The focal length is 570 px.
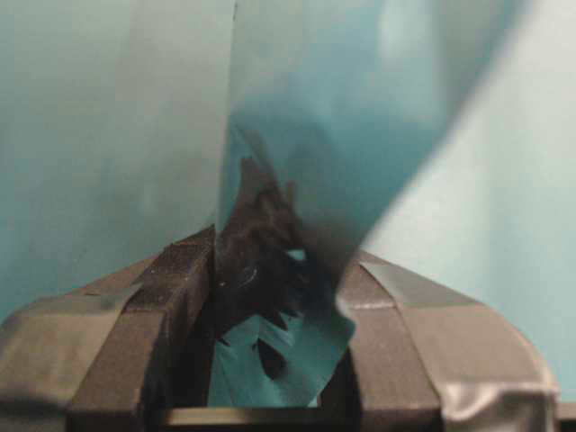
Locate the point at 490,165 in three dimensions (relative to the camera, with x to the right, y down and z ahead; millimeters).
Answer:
(69, -15, 184)

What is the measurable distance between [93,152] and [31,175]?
0.017m

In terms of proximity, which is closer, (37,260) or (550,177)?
(37,260)

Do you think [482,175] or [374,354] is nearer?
[374,354]

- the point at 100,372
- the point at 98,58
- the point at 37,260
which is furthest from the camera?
the point at 98,58

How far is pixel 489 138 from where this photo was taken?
18.9 centimetres

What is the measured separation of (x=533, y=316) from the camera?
0.161m

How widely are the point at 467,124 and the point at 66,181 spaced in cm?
12.7

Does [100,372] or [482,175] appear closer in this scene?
[100,372]

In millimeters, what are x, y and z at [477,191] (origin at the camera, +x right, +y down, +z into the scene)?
(62, -7, 178)

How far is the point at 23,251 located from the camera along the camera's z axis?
14.4 centimetres

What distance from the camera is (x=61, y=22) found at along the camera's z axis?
0.181 m

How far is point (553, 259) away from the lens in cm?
17.1

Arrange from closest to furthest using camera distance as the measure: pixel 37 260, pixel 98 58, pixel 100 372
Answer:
pixel 100 372 < pixel 37 260 < pixel 98 58

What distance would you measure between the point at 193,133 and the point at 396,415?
119 mm

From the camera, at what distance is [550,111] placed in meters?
0.200

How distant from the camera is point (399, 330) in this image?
7.9 centimetres

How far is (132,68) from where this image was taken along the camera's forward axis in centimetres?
17.6

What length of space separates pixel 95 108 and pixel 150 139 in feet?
0.062

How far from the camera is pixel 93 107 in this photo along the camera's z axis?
0.167 metres

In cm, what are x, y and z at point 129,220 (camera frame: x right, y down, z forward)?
(-3.9, 0.2, 15.2)

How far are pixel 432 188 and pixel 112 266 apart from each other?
3.81 inches

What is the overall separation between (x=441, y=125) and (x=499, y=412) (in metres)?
0.137
